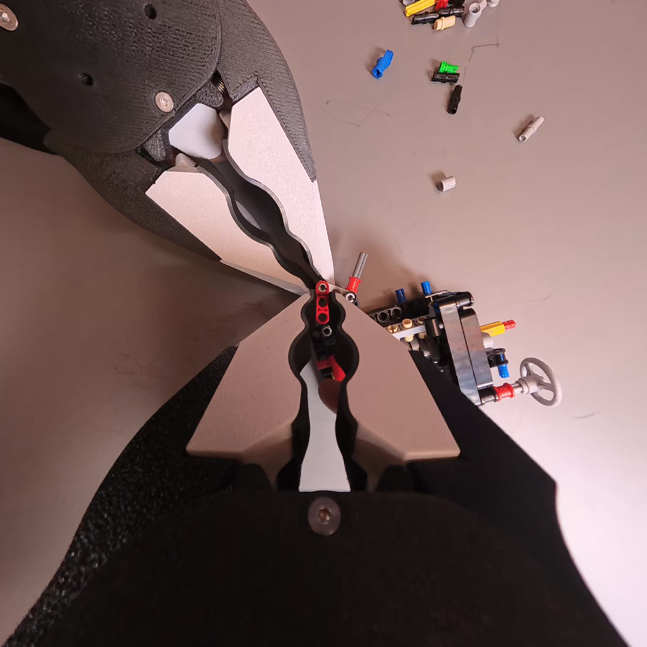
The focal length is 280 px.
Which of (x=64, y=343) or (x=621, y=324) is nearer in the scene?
(x=621, y=324)

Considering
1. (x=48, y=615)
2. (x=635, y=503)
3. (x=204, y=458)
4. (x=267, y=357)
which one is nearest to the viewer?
(x=48, y=615)

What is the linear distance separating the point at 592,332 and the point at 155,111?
253 millimetres

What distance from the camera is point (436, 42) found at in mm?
182

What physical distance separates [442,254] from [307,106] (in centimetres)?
13.6

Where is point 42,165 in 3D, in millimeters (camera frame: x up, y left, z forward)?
(116, 206, 205)

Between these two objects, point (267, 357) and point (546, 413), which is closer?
point (267, 357)

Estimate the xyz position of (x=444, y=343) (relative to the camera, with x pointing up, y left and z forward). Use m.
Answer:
(-0.010, -0.059, 0.138)

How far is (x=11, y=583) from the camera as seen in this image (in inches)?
7.99

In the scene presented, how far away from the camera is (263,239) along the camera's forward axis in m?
0.142

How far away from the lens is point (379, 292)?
0.185 meters

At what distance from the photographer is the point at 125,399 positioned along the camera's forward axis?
0.651 feet

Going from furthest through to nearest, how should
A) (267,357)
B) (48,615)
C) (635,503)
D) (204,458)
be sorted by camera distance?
(635,503)
(267,357)
(204,458)
(48,615)

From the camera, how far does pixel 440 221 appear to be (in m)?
0.181

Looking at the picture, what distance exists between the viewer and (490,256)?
17.9 cm

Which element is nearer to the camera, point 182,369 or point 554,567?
point 554,567

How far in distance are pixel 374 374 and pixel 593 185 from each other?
20.5 cm

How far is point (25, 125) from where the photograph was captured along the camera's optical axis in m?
0.190

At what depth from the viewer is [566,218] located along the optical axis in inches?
6.88

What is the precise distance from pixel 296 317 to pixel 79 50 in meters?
0.111

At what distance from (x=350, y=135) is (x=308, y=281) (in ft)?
0.355

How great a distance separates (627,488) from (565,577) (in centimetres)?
20.0

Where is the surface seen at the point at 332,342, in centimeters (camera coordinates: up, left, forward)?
(-1.0, -0.5, 15.4)
